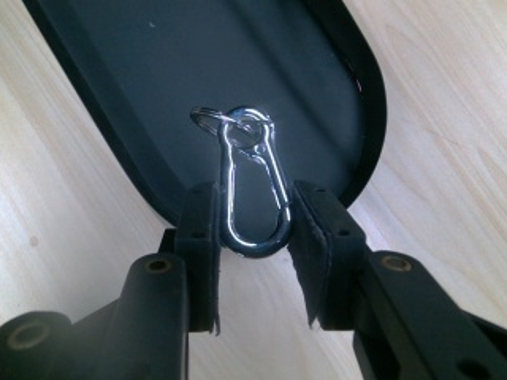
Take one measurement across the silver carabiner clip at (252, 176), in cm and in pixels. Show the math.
Physical size ≈ 1.9 cm
Edge pixels: (220, 184), (280, 170)
Size in the image = √((280 - 220)² + (184 - 170)²) = 62 px
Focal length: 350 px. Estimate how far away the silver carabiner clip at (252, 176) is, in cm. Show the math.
Distance = focal length · physical size / size in the image = 350 · 1.9 / 62 = 10.7 cm
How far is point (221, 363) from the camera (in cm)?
21.7
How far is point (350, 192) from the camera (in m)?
0.205
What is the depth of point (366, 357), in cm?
6.9
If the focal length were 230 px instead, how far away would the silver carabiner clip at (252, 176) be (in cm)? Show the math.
Distance = focal length · physical size / size in the image = 230 · 1.9 / 62 = 7.0 cm
